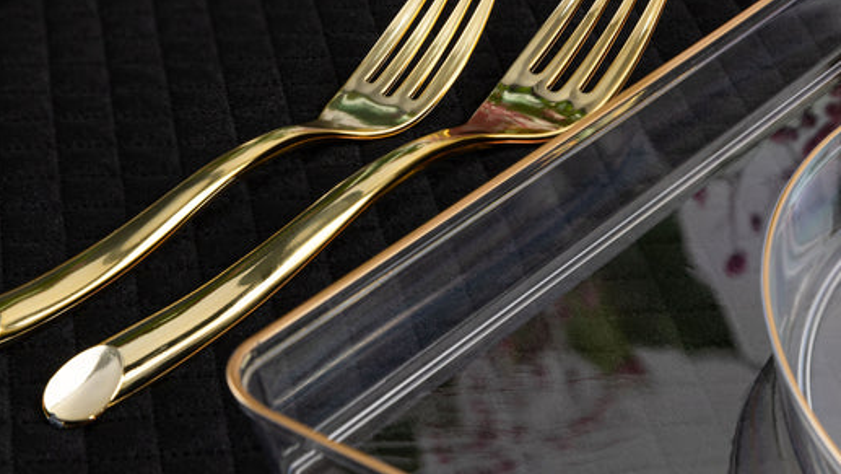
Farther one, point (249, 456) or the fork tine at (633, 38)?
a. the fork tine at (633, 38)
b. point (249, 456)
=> a.
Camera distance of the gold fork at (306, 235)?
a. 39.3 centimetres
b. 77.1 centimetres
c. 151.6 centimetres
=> a.
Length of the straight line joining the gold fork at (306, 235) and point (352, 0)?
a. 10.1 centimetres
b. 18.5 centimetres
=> a.
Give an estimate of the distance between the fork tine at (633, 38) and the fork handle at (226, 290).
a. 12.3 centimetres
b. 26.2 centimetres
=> a.
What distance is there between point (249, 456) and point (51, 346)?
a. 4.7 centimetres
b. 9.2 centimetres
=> a.
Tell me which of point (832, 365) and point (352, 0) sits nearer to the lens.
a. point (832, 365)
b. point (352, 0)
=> a.
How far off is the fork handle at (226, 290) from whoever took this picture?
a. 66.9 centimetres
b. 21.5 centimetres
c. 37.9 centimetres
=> c.
